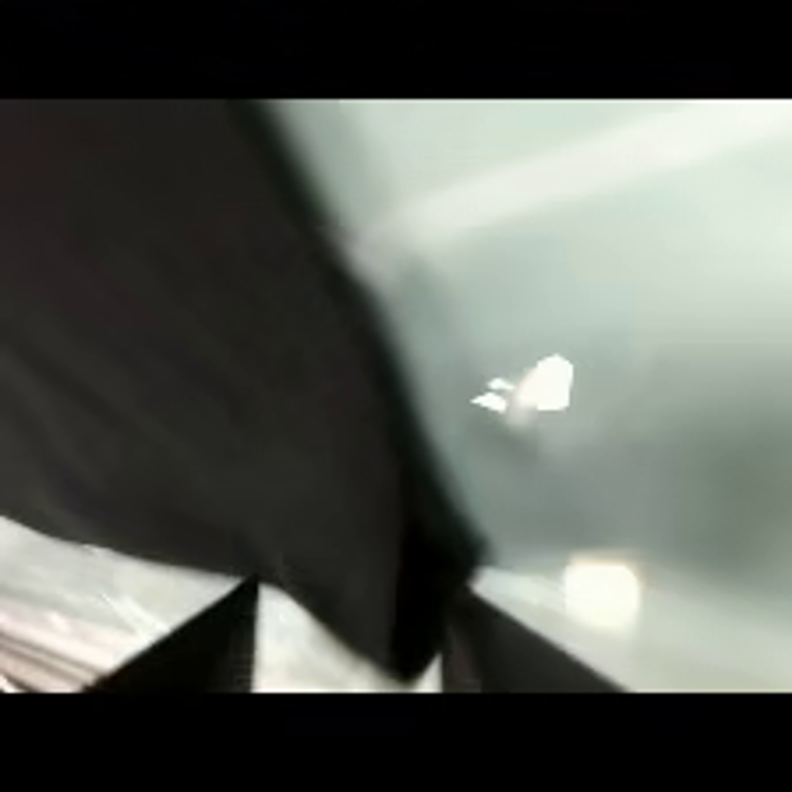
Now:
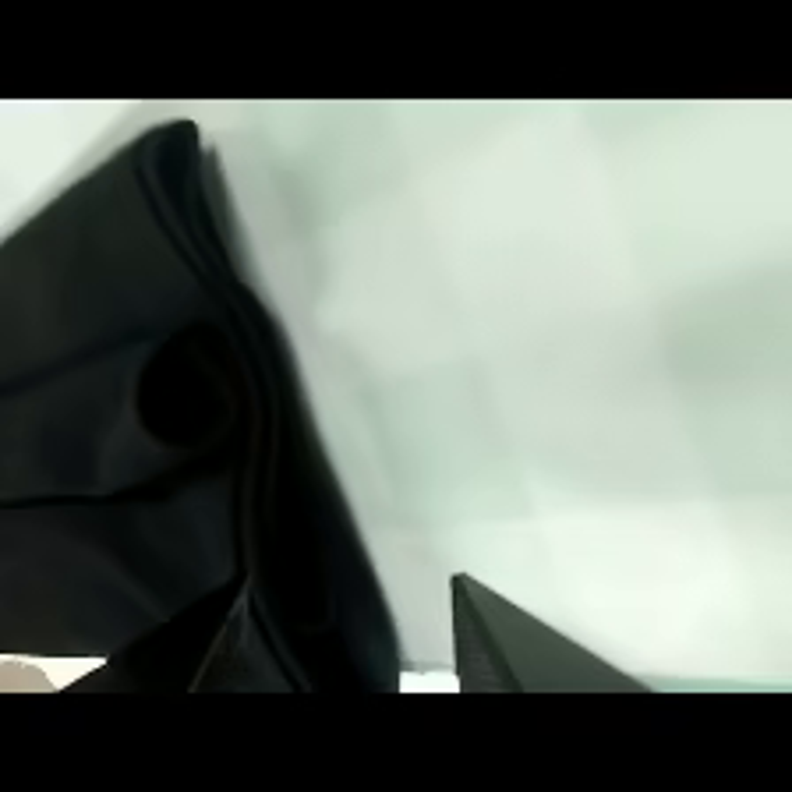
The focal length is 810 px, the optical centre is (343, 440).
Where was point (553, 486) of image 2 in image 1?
out of view
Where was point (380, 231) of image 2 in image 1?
out of view
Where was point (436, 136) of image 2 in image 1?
out of view
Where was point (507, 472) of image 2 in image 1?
out of view
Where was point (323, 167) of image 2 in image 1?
out of view
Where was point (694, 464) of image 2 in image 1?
out of view
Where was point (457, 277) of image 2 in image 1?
out of view
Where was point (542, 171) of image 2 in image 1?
out of view
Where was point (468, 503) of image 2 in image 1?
out of view
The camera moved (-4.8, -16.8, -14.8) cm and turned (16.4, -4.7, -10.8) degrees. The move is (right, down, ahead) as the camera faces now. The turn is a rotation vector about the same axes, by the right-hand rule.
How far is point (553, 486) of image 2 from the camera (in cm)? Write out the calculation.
In image 1: out of view, so can't triangulate
Depth by eye: about 20.2 cm
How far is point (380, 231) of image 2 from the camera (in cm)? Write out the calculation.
In image 1: out of view, so can't triangulate
Depth by eye: about 20.7 cm
